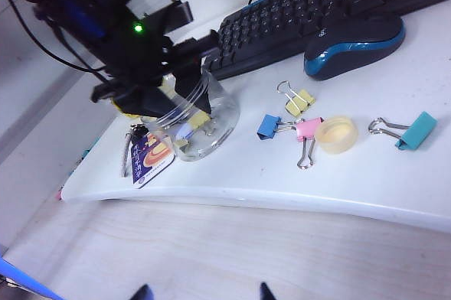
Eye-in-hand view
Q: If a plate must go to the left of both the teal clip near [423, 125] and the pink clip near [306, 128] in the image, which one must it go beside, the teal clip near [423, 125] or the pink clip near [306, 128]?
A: the pink clip
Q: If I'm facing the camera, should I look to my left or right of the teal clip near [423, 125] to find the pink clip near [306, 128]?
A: right
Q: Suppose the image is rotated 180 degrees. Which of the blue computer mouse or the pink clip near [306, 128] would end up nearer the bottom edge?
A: the blue computer mouse
